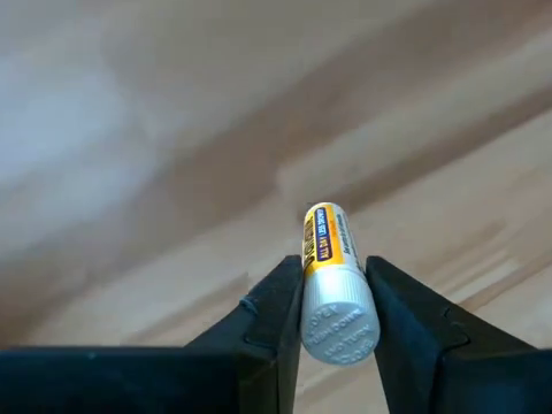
The image puts pixel [345, 112] at a depth of 204 mm.
The image puts pixel [130, 221] at a depth of 204 mm.
The image puts pixel [400, 346] at a depth of 74 mm.
The image puts pixel [530, 83] at a depth of 211 mm.
The image puts pixel [192, 293] at a depth of 215 mm.
The image puts pixel [191, 128] at a depth of 197 mm.
From the viewpoint of this photo, pixel [385, 245] is 222 mm away.
From pixel [130, 221] to pixel [400, 346] it is 167 mm.
